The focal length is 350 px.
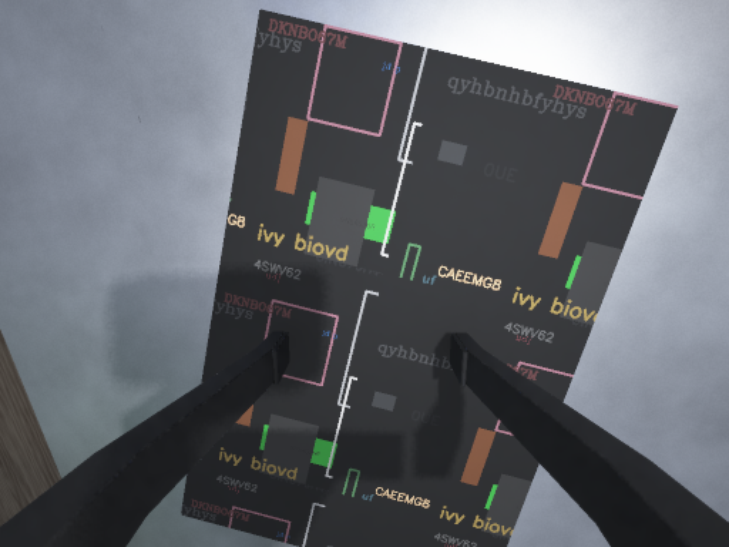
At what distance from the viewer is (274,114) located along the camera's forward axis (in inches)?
5.86

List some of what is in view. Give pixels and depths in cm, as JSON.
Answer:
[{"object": "book", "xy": [397, 261], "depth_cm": 15.7}]

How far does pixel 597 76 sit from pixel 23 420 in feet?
5.91

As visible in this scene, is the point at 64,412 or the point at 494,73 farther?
the point at 64,412

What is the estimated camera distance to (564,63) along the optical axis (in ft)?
0.52

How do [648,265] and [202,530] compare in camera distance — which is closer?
[648,265]

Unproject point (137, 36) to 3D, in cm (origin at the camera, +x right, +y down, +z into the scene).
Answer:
(-10.8, -11.2, 16.8)

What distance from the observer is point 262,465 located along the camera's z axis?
181 millimetres

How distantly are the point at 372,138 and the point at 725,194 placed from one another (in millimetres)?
164

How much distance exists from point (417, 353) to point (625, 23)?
0.17 metres

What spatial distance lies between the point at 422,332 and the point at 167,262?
13.8cm

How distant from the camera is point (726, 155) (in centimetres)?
15.9

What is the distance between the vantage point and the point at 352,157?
0.492ft

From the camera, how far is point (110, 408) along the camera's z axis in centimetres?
20.7

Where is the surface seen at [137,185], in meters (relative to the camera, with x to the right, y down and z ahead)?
(-0.116, -0.045, 0.181)

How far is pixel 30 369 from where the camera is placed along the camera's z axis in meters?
0.21

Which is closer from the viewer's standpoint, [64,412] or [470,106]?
[470,106]

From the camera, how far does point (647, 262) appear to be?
170mm
